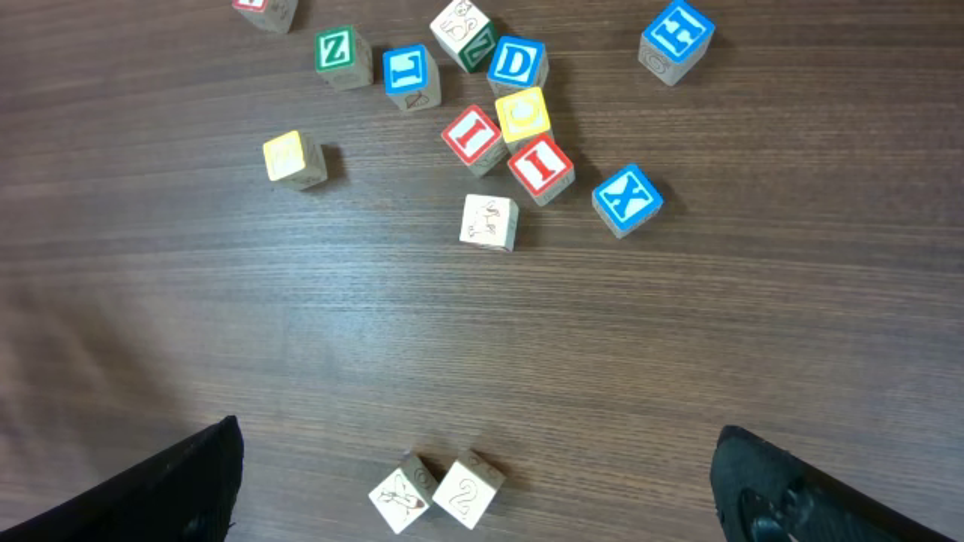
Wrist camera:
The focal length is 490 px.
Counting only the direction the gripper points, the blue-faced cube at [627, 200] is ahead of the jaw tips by 8.0 in.
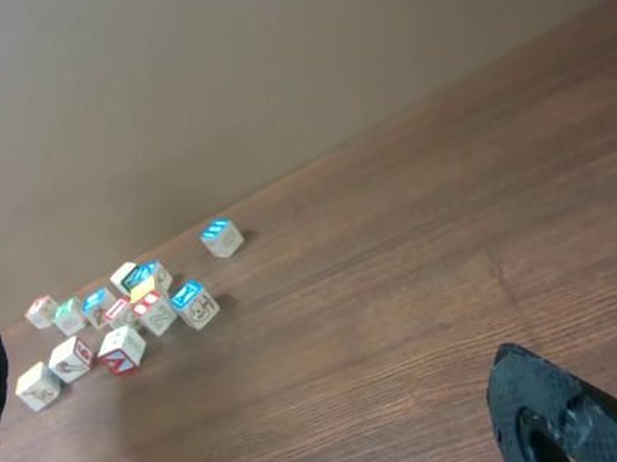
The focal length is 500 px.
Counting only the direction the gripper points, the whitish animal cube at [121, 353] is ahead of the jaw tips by 11.2 in.
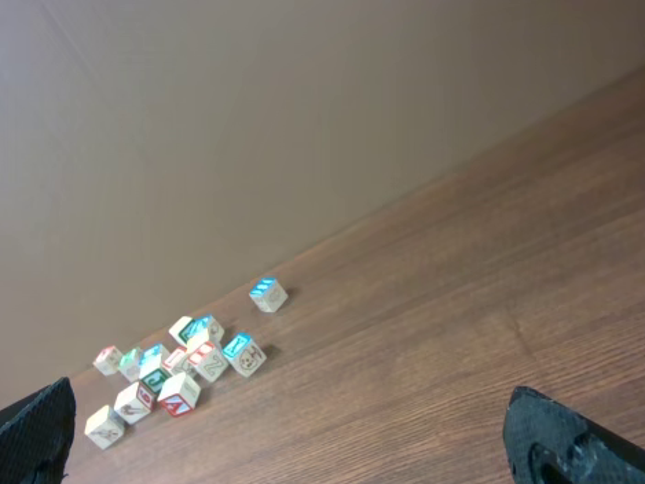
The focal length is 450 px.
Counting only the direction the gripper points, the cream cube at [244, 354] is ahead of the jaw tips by 11.8 in.
